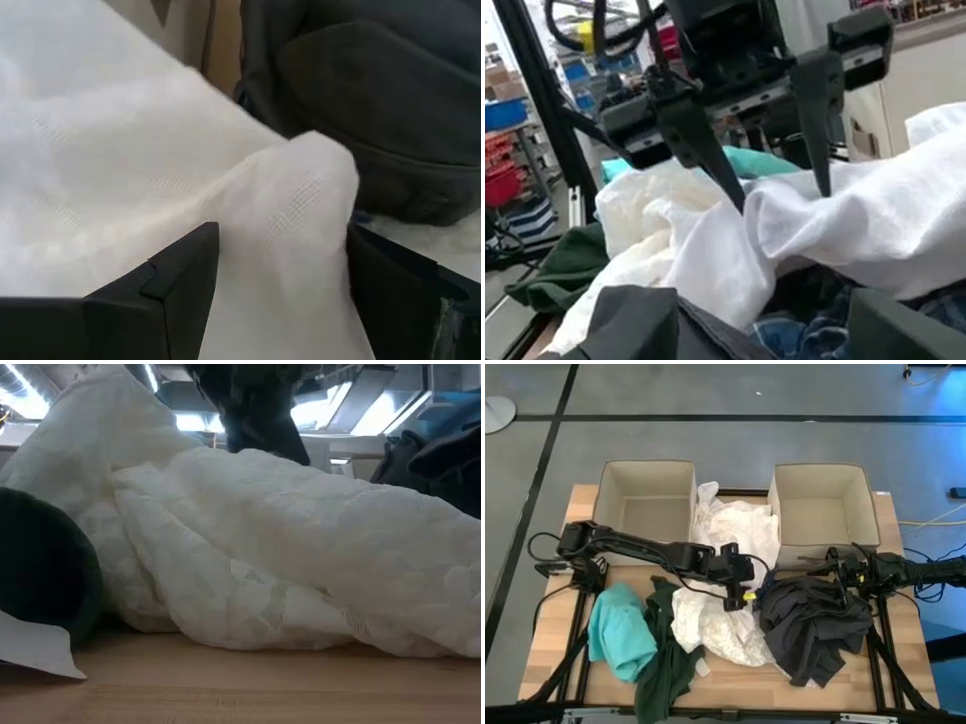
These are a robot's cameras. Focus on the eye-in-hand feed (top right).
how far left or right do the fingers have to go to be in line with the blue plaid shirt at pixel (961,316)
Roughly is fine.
0.11 meters right.

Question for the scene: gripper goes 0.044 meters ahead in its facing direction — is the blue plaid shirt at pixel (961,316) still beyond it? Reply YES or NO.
YES.

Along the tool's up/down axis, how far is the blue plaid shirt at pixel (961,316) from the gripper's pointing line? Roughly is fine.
0.06 meters down.

